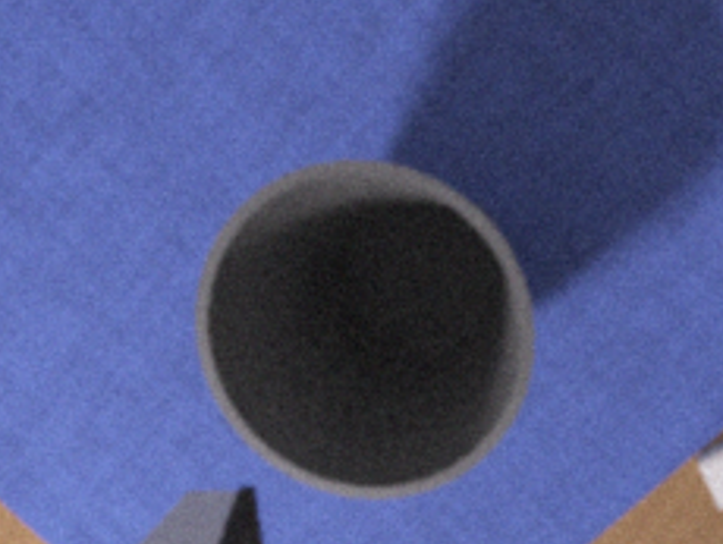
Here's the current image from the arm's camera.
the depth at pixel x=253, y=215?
20.1 centimetres
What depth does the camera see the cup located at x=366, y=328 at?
27.5 centimetres
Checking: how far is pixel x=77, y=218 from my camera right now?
29.9 centimetres
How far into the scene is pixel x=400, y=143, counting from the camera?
26.7 centimetres
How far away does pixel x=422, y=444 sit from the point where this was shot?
21.7 centimetres
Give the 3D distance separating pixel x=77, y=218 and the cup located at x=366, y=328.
10.0 centimetres
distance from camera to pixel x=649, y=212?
25.0 centimetres
